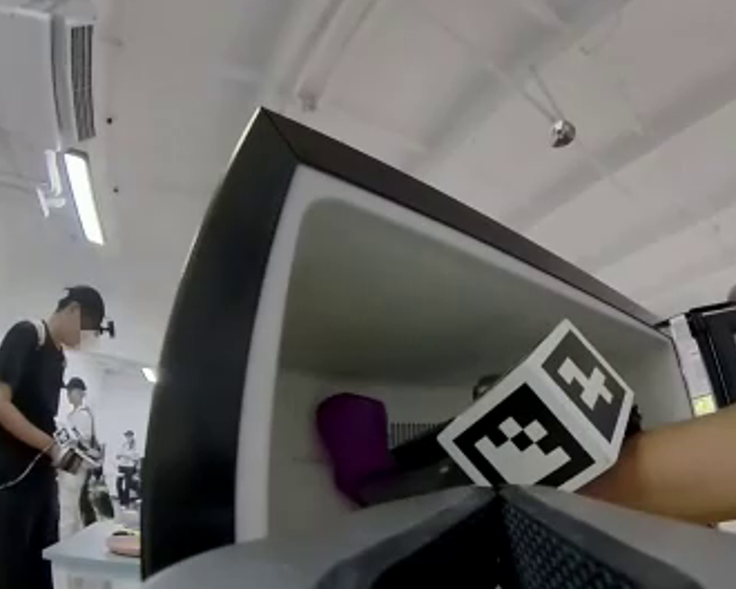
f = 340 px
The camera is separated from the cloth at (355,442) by 26 cm.
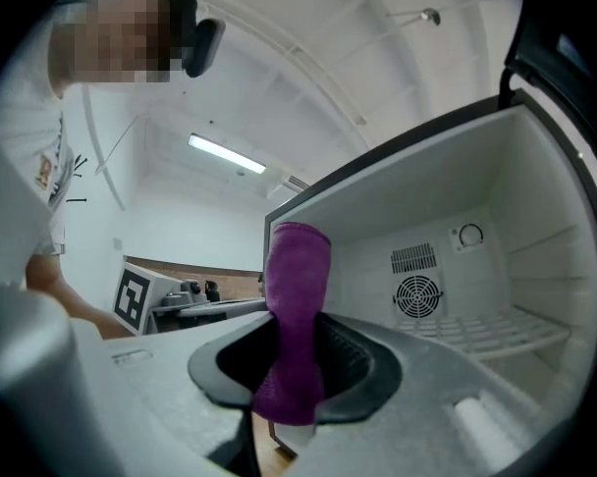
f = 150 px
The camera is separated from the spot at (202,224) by 285 cm.
